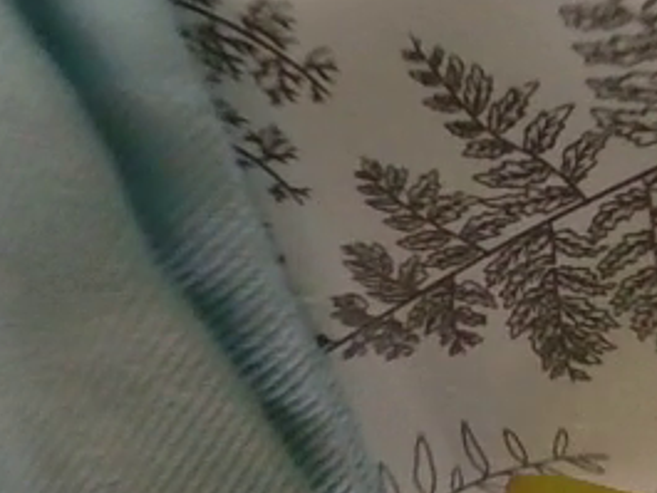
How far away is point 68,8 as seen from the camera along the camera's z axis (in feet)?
0.269

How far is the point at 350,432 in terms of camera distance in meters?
0.102

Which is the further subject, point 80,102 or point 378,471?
point 378,471

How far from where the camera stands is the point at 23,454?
10.1 cm

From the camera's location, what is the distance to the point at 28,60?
0.272 feet

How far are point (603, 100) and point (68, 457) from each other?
0.063 m

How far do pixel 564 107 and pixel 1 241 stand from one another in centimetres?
5.3

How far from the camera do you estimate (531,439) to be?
102 millimetres

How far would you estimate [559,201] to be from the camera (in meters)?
0.089

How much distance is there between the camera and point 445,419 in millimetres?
102

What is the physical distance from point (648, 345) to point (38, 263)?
2.29 inches

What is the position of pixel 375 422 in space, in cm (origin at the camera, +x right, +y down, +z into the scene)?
(0.5, 1.8, 10.3)

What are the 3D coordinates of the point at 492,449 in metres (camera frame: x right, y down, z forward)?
(0.016, 0.021, 0.103)

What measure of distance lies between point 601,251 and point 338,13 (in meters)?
0.032

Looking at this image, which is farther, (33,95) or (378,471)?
(378,471)

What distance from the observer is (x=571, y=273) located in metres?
0.093

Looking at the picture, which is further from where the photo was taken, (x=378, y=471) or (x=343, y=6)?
(x=378, y=471)

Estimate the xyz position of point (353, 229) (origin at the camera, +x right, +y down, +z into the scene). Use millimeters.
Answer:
(2, -2, 92)

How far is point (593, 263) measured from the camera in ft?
0.302

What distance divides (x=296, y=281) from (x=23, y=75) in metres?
0.033
